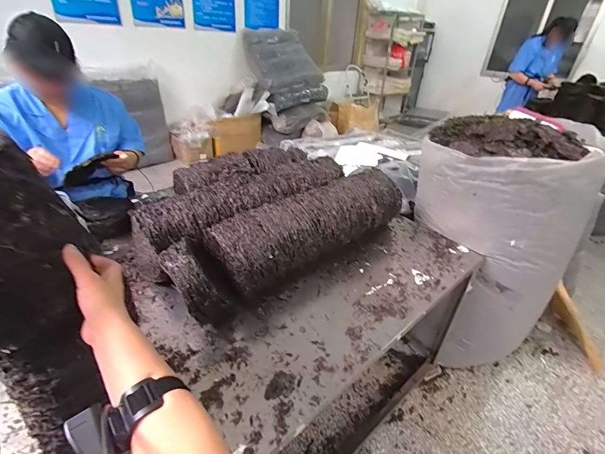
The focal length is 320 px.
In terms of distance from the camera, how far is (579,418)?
1315 mm

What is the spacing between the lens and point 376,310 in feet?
2.867

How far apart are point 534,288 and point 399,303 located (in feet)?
1.999

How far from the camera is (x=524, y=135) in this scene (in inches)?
40.67

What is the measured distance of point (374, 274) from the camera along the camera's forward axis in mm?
1008

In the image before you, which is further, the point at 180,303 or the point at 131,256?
the point at 131,256

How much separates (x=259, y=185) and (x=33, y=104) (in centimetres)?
75.5

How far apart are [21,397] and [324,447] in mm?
1030

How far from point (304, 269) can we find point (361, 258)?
0.204 m

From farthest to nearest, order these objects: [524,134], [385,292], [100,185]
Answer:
1. [100,185]
2. [524,134]
3. [385,292]

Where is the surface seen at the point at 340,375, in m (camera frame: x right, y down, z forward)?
(0.085, 0.331, 0.706)

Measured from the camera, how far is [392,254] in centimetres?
109.9

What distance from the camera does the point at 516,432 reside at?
1.264 meters

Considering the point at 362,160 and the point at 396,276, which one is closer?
the point at 396,276

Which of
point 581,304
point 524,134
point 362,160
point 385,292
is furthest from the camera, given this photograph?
point 581,304

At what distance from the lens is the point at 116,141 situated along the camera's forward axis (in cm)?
124.2

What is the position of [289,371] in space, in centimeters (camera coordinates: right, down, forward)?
(-2.8, 32.3, 70.7)

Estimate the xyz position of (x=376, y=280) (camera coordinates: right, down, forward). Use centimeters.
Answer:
(23.1, 16.5, 98.4)

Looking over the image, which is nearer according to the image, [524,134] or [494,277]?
[524,134]

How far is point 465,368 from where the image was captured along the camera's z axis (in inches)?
57.88

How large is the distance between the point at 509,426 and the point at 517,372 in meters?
0.291

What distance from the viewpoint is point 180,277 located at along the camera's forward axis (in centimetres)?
70.8

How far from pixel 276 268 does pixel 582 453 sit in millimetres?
1404
